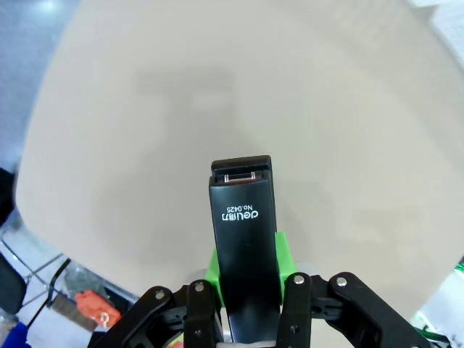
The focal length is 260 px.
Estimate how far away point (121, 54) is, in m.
0.194
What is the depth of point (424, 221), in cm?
26.2
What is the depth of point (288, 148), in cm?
22.8
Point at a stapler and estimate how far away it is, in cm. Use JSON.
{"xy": [243, 232], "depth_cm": 11.3}
